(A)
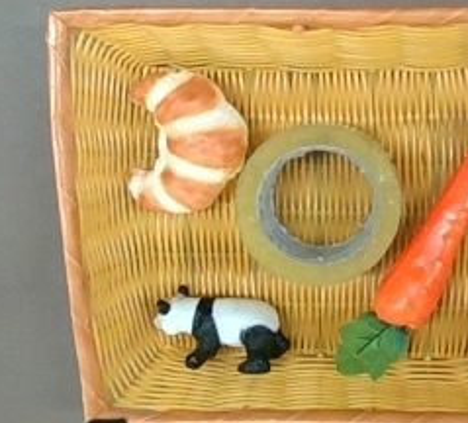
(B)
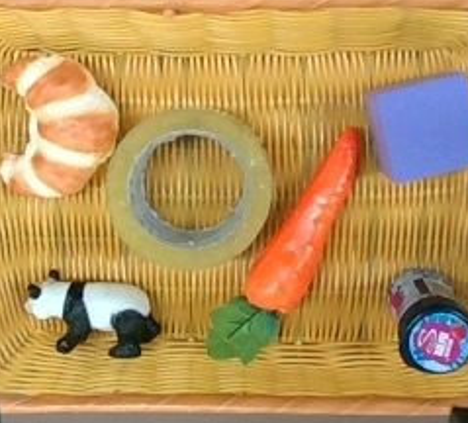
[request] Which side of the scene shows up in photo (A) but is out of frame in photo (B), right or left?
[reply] Left.
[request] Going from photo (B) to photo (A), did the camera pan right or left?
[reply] Left.
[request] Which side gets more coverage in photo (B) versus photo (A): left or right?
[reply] Right.
